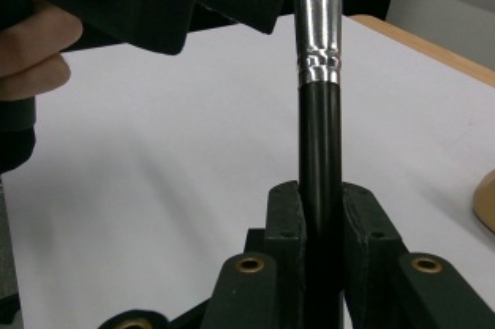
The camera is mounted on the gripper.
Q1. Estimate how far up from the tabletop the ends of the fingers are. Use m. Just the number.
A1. 0.109

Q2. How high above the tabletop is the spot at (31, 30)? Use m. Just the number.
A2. 0.126

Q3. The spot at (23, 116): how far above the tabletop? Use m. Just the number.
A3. 0.082

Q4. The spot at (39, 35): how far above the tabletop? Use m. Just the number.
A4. 0.124

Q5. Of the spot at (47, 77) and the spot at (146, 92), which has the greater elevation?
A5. spot at (47, 77)

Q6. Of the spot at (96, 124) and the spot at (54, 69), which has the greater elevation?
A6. spot at (54, 69)

